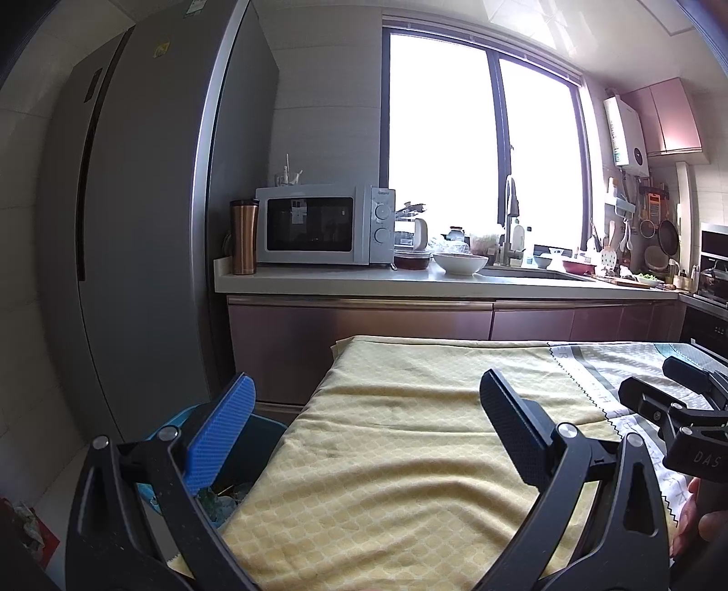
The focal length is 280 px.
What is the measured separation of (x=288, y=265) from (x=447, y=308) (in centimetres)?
49.5

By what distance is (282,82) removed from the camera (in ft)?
3.33

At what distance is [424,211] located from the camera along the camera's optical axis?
45.33 inches

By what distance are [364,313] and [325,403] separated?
39.9 centimetres

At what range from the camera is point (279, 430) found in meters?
0.33

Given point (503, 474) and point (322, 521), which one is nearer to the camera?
point (322, 521)

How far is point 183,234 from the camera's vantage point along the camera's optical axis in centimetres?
53.7

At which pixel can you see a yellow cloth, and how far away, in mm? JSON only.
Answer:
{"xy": [400, 455], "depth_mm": 225}

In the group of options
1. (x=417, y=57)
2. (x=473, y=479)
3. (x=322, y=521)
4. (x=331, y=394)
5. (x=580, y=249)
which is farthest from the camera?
(x=580, y=249)

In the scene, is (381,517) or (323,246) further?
(323,246)

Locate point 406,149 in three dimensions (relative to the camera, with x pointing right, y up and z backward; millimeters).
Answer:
(195, 720, -1258)

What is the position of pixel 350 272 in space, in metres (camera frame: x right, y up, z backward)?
(-0.046, 0.058, -0.758)

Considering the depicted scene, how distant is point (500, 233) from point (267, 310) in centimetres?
102.9

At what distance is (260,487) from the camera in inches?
6.88

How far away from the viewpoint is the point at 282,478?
18.7 centimetres

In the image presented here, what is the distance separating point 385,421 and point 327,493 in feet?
0.38

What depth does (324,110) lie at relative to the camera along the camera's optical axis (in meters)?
1.08

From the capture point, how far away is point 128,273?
1.771ft
